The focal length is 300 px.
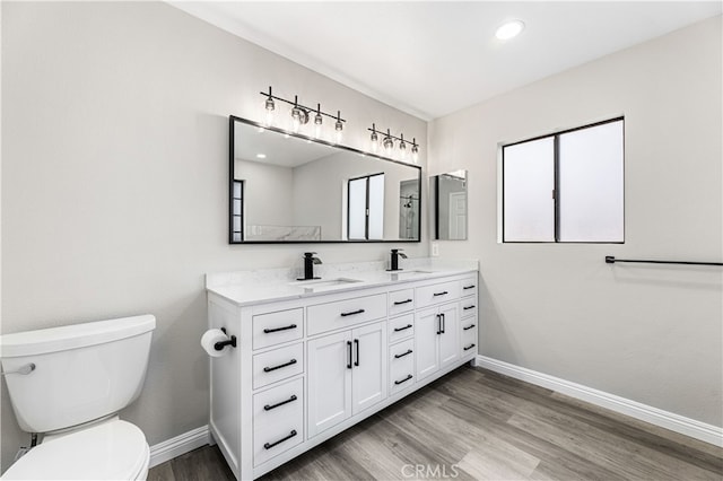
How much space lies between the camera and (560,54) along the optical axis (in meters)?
2.10

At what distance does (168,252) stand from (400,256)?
5.97 ft

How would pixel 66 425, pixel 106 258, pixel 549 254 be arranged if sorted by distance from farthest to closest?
1. pixel 549 254
2. pixel 106 258
3. pixel 66 425

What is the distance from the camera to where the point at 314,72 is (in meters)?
2.24

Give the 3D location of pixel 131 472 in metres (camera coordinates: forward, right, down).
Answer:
(0.97, -0.73, 0.74)

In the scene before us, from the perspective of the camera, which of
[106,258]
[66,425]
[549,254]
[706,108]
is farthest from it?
[549,254]

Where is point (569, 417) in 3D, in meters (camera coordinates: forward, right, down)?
(1.99, 1.37, 1.16)

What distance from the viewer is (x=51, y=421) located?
46.4 inches

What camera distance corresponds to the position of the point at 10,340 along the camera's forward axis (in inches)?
45.1

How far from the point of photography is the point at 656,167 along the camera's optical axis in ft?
6.26

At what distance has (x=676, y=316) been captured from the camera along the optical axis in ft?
6.05

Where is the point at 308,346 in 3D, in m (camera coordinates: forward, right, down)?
(1.56, -0.27, 0.54)

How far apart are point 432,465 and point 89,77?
2520 millimetres

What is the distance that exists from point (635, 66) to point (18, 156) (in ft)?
11.1

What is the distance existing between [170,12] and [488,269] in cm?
286

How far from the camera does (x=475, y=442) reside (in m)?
1.75

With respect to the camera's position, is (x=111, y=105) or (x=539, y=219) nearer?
(x=111, y=105)

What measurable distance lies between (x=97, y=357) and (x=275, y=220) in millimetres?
1110

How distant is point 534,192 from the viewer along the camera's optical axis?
8.45ft

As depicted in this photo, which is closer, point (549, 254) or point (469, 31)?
point (469, 31)

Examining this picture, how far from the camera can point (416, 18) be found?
70.0 inches

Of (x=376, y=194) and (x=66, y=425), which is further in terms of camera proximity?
(x=376, y=194)

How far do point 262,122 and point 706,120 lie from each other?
2630mm
